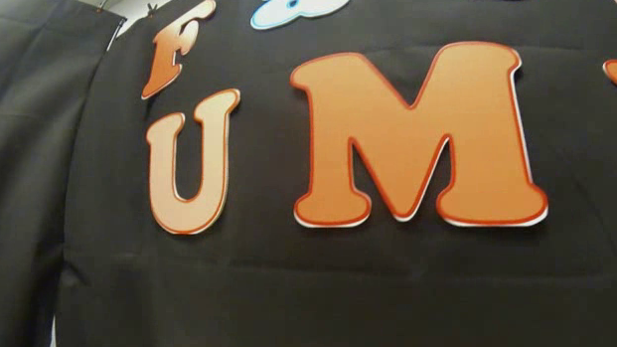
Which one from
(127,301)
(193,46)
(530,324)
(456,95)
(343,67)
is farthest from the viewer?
(193,46)

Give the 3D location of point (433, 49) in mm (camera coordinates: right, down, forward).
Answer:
(178, -218, 413)

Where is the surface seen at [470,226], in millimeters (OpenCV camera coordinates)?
(194, 62, 342)

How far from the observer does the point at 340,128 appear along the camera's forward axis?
0.44m

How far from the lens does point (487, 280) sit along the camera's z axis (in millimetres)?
318

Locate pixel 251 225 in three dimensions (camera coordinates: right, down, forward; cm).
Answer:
(-8.9, 9.0, 48.9)

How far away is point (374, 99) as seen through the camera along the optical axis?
0.43 m

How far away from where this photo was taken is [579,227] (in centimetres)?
27.6

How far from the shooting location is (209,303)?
1.667 ft

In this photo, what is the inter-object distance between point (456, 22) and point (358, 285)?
0.48 m

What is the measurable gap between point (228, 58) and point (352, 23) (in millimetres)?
266

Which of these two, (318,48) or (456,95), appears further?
(318,48)

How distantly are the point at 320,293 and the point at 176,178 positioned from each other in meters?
0.39

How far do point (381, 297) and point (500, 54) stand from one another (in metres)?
0.42

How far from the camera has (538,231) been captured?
302mm

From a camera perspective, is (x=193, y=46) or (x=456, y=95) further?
(x=193, y=46)

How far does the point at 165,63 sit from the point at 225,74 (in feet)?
0.90

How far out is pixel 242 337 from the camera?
461mm

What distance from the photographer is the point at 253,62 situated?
574 mm

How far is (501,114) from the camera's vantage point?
34.6 centimetres

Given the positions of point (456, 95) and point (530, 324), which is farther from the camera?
point (456, 95)

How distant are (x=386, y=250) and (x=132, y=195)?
0.59 metres

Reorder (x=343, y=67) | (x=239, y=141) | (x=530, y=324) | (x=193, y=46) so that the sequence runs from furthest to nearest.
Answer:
(x=193, y=46)
(x=239, y=141)
(x=343, y=67)
(x=530, y=324)
